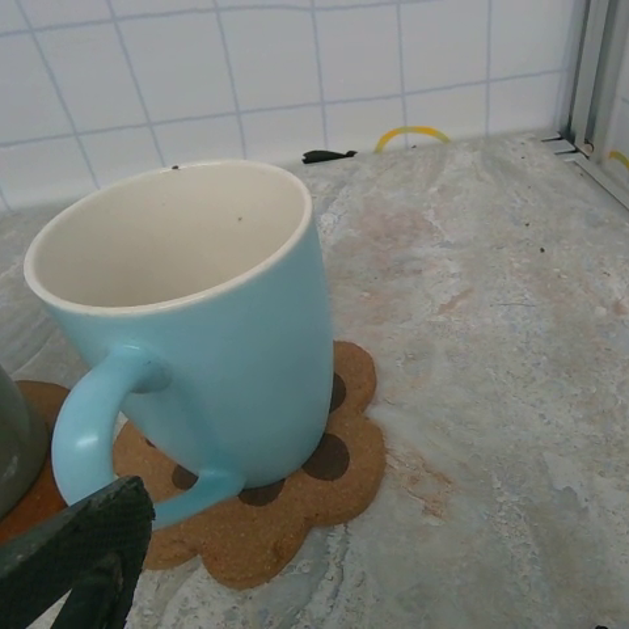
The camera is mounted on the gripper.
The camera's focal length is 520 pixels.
For the fingertips to be even with the light blue cup at column 195, row 328, the arm must advance 42 millimetres.
To bring the fingertips to the flower-shaped cork coaster at column 281, row 505, the gripper must move 44 millimetres to the left, 76 millimetres down and 71 millimetres forward.
Relative to my fingers, the light blue cup at column 195, row 328 is on my left.
